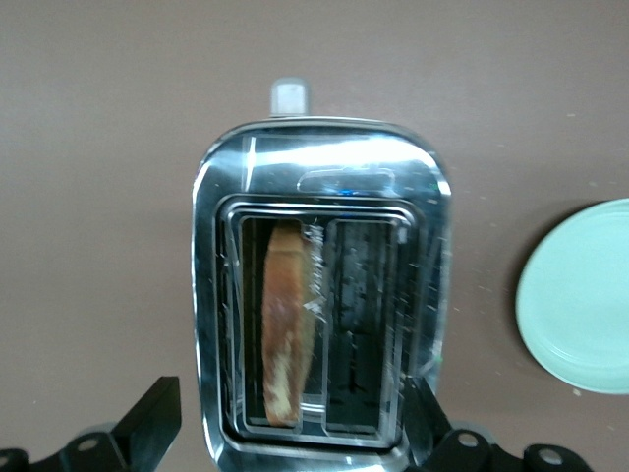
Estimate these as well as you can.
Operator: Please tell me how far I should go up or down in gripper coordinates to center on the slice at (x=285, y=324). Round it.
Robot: Up 0.02 m.
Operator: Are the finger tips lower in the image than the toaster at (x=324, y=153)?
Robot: Yes.
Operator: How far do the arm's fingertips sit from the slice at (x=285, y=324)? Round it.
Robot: Roughly 0.03 m.
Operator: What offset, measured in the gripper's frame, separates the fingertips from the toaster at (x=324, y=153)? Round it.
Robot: Right 0.01 m, up 0.10 m, forward 0.05 m.
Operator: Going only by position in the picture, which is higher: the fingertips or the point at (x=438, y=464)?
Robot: The fingertips.
